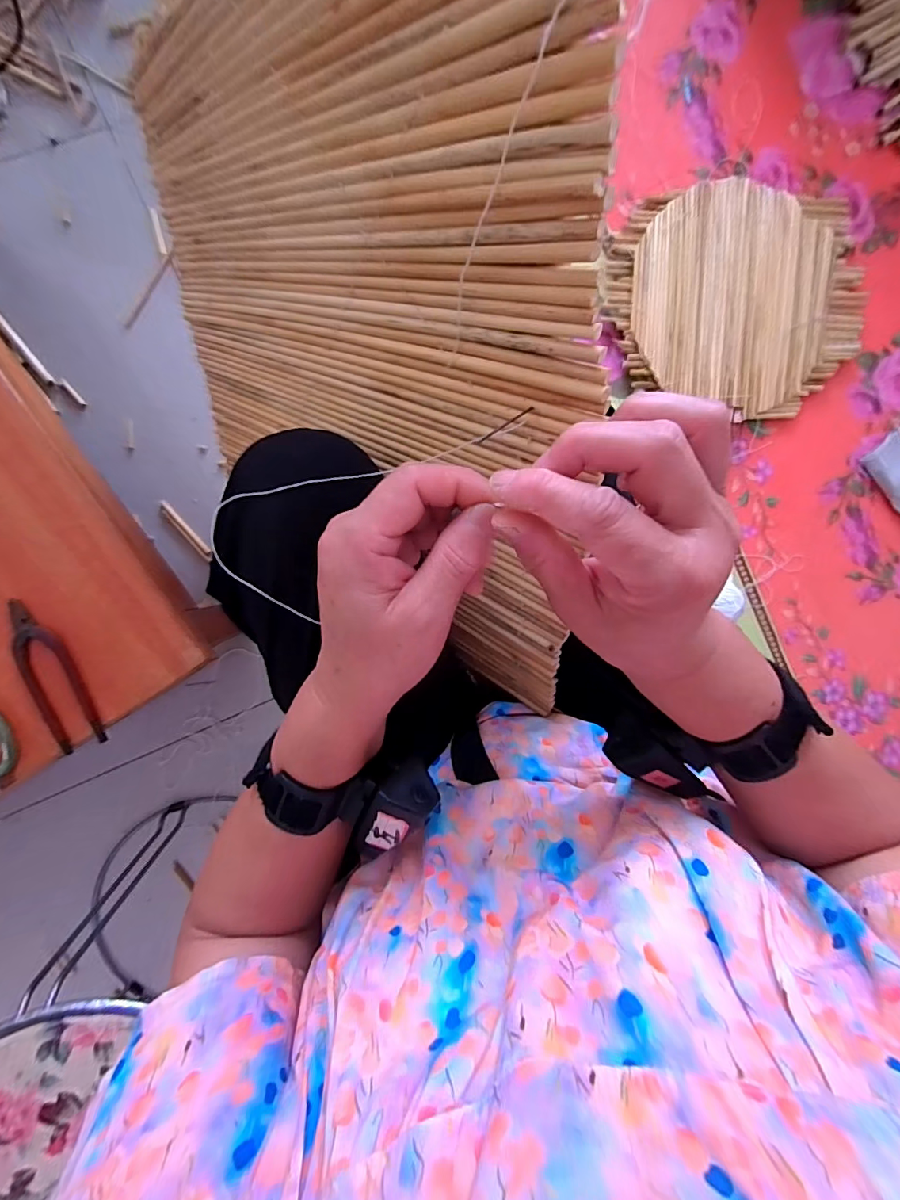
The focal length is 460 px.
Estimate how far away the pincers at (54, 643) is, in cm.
45.1
